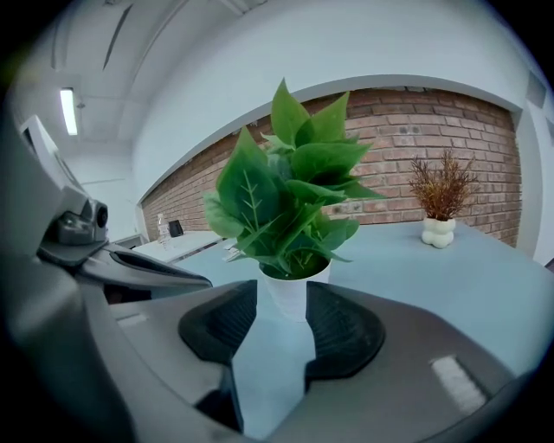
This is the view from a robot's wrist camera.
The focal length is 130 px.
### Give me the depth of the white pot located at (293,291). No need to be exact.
145 mm

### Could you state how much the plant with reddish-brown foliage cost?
The price of that plant cannot be determined from the photo.

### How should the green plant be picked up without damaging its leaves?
It should be grasped gently by its pot and kept upright, without squeezing the leaves.

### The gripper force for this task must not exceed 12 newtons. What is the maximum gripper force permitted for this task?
The maximum permitted gripper force is 12 newtons.

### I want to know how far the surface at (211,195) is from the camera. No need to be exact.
153 mm

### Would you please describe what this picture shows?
A gripper is positioned in front of a leafy green plant in a white pot on a light blue surface, with another plant and a brick wall behind it.

